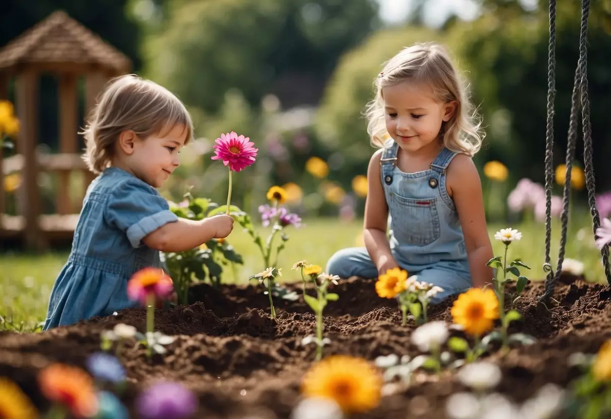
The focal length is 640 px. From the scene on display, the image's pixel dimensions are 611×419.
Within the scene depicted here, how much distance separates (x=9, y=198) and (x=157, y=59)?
9.62 meters

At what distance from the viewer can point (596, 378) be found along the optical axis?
1.20m

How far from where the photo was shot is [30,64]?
230 inches

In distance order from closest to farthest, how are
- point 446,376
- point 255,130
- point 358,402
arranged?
point 358,402 < point 446,376 < point 255,130

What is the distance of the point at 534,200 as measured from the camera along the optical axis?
4531mm

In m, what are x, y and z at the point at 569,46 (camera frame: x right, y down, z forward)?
(2.71, -1.67, 6.56)

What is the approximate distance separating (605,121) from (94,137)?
6066mm

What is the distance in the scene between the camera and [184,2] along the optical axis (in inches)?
789

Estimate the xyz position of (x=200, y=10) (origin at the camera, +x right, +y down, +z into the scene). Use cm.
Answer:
(-277, -526, 1695)

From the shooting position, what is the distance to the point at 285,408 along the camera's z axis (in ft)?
4.18

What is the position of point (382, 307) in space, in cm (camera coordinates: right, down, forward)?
(29, 37, 241)

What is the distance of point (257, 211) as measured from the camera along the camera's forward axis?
7824 mm

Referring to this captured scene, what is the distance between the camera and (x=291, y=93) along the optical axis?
62.0 ft

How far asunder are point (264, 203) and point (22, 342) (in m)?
6.44

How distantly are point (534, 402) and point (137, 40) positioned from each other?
13434 mm

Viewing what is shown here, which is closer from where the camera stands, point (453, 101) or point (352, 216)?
point (453, 101)

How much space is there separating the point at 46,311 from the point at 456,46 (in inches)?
211

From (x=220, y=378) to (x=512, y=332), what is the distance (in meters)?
0.86

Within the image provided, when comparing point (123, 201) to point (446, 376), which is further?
point (123, 201)

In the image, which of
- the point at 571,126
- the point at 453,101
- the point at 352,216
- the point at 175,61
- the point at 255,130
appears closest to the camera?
the point at 571,126

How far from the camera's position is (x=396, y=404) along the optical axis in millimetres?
1288

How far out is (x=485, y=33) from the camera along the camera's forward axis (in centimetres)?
678

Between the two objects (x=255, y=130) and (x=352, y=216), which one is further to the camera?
(x=255, y=130)
